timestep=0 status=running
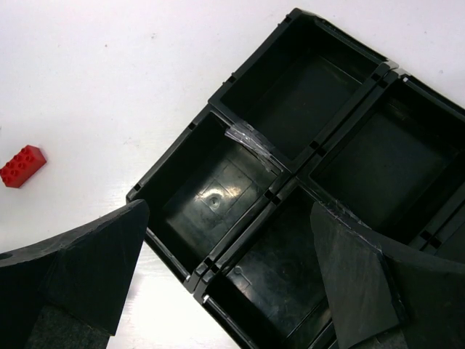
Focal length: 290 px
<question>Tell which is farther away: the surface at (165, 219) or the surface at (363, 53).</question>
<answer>The surface at (165, 219)</answer>
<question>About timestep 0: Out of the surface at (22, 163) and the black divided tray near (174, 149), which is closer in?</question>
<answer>The black divided tray near (174, 149)</answer>
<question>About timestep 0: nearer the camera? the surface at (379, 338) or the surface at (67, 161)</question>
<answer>The surface at (379, 338)</answer>
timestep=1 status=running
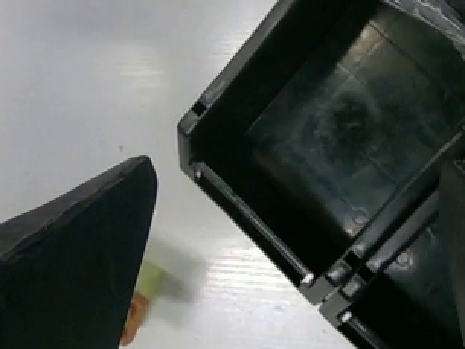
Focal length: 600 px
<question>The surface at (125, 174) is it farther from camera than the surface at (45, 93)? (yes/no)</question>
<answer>No</answer>
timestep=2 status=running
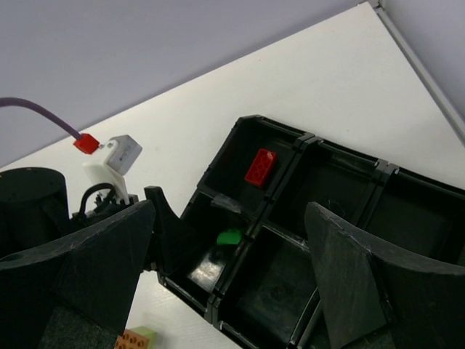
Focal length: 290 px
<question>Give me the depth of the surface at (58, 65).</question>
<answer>~571 mm</answer>
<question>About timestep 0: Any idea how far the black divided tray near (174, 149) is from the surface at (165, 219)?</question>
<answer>~114 mm</answer>
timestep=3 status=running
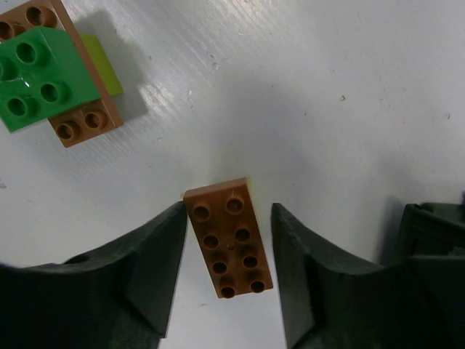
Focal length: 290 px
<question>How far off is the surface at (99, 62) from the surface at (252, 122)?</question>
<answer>~88 mm</answer>
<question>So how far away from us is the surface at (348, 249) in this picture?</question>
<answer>~198 mm</answer>
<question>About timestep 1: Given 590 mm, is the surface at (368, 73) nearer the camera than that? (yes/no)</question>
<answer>Yes</answer>
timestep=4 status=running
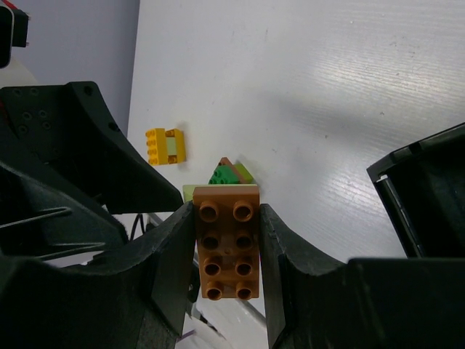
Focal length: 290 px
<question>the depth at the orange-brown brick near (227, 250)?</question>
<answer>~143 mm</answer>
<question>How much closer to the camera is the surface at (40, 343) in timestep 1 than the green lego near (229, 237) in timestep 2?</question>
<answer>368 mm</answer>
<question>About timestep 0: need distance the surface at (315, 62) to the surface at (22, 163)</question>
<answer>~443 mm</answer>
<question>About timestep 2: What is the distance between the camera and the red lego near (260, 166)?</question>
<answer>~506 mm</answer>
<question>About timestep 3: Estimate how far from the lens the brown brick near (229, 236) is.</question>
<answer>~140 mm</answer>
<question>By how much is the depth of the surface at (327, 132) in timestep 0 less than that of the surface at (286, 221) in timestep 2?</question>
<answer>210 mm</answer>
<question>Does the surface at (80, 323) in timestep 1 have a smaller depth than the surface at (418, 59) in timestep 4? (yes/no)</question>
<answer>Yes</answer>
